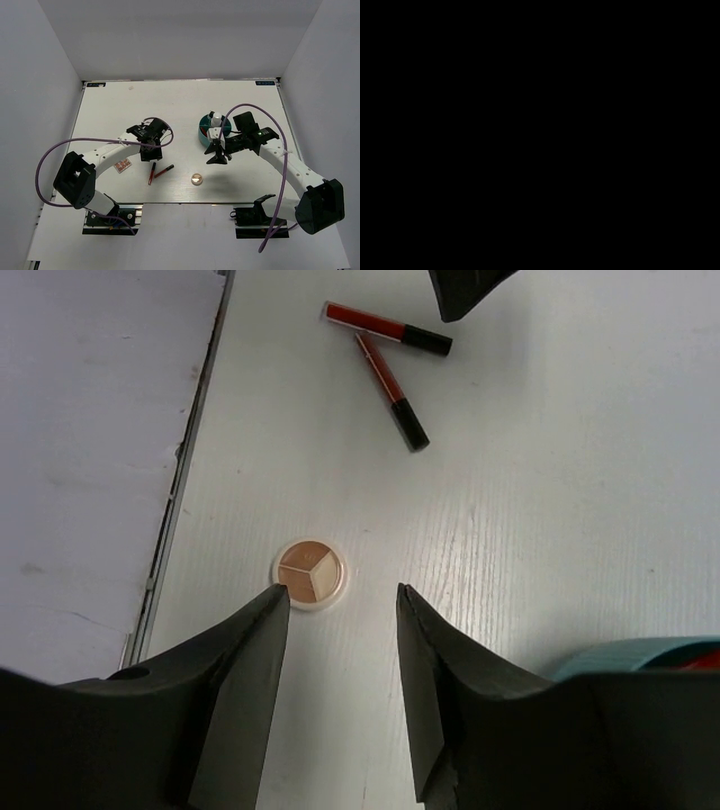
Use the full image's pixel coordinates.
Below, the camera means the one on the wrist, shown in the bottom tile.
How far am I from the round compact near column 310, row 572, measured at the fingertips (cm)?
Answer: 14.5
